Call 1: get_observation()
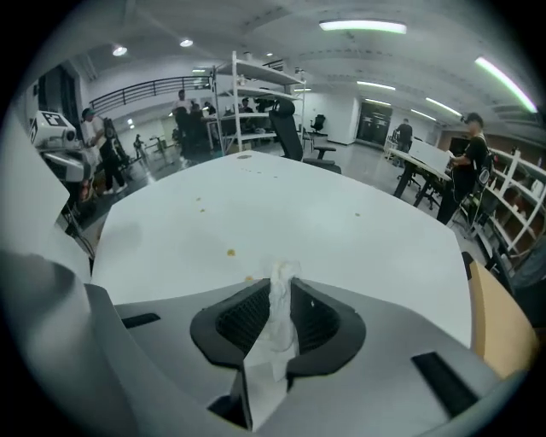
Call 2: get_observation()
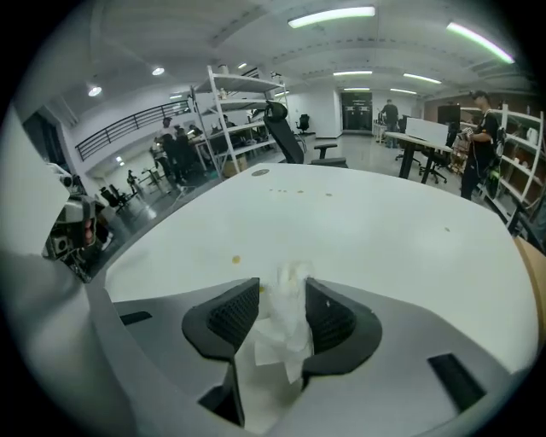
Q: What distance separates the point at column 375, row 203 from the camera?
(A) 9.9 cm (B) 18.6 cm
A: (B)
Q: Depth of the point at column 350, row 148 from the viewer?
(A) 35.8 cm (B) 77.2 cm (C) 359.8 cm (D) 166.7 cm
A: (C)
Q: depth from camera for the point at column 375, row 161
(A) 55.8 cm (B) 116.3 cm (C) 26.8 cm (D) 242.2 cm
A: (D)
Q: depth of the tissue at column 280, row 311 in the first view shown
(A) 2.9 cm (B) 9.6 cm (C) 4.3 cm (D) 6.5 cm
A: (B)
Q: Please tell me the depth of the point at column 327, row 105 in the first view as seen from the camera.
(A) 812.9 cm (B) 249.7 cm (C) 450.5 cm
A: (C)
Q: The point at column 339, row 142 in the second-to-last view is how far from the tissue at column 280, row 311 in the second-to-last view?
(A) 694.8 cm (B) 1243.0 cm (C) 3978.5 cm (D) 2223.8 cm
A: (A)
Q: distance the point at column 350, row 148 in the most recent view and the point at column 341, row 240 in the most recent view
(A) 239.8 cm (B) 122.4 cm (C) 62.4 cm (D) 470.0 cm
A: (D)
